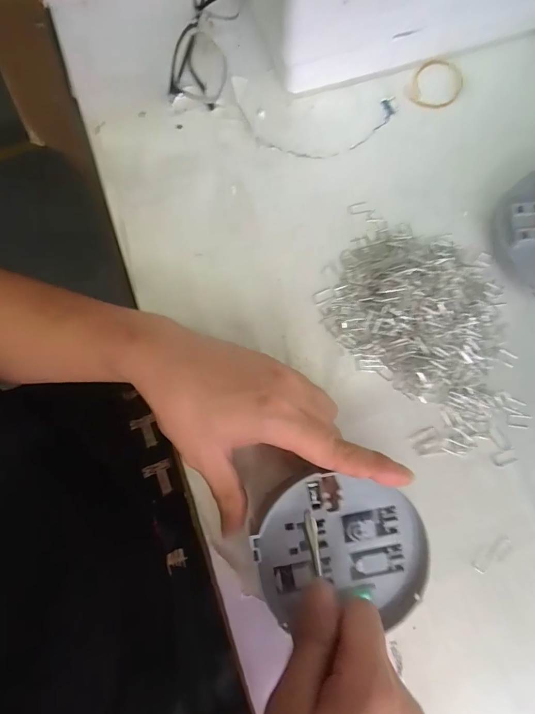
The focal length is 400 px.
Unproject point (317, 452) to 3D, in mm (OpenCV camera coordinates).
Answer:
(28, 54, 225)

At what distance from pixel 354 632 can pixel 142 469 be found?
10.47 inches

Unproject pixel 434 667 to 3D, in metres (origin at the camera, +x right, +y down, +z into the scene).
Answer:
(0.106, 0.197, 0.251)

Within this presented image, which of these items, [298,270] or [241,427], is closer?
[241,427]

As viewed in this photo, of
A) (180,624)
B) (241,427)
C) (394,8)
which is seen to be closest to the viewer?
(241,427)

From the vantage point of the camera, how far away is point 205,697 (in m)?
0.398

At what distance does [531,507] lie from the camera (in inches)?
10.60

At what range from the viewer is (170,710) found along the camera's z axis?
1.274ft

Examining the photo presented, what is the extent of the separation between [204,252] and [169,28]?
26.5 centimetres

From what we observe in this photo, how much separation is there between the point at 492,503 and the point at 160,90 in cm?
40.7

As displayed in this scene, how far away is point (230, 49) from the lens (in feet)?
1.127

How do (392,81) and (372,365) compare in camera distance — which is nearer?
(372,365)

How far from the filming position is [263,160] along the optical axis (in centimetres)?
32.3

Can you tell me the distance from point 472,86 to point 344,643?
1.381 ft

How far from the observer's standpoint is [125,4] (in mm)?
359

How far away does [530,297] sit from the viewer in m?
0.302

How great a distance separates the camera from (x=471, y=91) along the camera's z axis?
337mm

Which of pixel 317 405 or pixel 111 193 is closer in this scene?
pixel 317 405

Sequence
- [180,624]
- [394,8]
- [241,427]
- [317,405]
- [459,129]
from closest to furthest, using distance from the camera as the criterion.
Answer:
[241,427], [317,405], [394,8], [459,129], [180,624]

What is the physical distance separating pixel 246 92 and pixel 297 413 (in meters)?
0.276

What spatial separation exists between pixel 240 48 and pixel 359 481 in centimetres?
36.5

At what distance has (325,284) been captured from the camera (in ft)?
0.995

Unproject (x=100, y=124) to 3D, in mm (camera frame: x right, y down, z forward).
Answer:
(-134, -187, 319)
